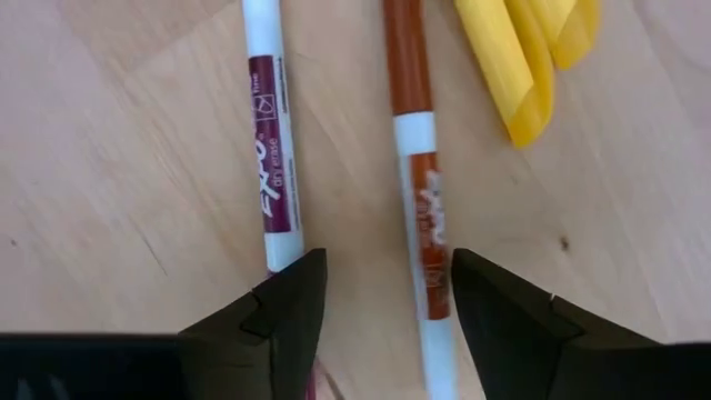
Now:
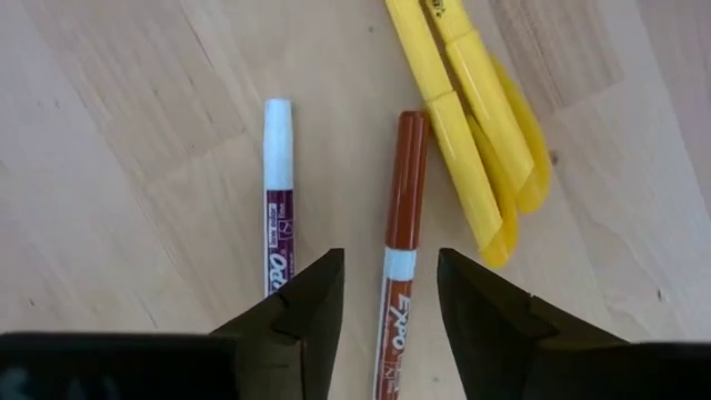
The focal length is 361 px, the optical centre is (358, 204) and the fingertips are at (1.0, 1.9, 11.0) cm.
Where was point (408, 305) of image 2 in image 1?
[439, 183]
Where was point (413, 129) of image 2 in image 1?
out of view
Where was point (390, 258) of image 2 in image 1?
[402, 130]
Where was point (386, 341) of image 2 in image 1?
[422, 238]
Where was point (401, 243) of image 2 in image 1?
[410, 105]
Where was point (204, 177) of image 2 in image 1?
[193, 61]
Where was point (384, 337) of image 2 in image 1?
[420, 232]
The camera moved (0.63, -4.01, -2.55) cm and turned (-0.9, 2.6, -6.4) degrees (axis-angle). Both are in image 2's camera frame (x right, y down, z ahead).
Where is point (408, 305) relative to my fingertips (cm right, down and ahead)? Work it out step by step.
Match in image 1: (439, 183)
Lens distortion: small
Corrected for the turn = (439, 183) rotated by (0.9, -2.6, 6.4) degrees = (424, 186)
Disparity in y = 186 − 305 = -119 px
Pixels from centre = 186 − 204 = -18 px
Depth = (focal length × move down − pixels from centre × move ahead) ÷ disparity = (361 × (-4.01) − (-18) × (-2.55)) ÷ (-119) = (-1447.61 − 45.9) ÷ (-119) = -1493.51 ÷ (-119) = 12.6 cm
Right of the camera = (x − centre x) × depth ÷ focal length = (408 − 358) × 12.6 ÷ 361 = 1.7 cm
Down from the camera = (y − centre y) × depth ÷ focal length = (305 − 204) × 12.6 ÷ 361 = 3.5 cm
Offset = (right, down, depth) − fingertips = (1.7, 3.5, 12.6) − (1.0, 1.9, 11.0) = (0.7, 1.6, 1.6) cm
If I closed now, would that point be between the fingertips? no
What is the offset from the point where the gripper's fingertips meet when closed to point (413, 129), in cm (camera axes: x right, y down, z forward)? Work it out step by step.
Match in image 1: out of view, so can't triangulate
Estimated depth ≈ 11.4 cm
Right of the camera = (x − centre x) × depth ÷ focal length = (413 − 358) × 11.4 ÷ 361 = 1.7 cm
Down from the camera = (y − centre y) × depth ÷ focal length = (129 − 204) × 11.4 ÷ 361 = -2.4 cm
Offset = (right, down, depth) − fingertips = (1.7, -2.4, 11.4) − (1.0, 1.9, 11.0) = (0.7, -4.3, 0.4) cm
If I closed now, would that point be between the fingertips? no
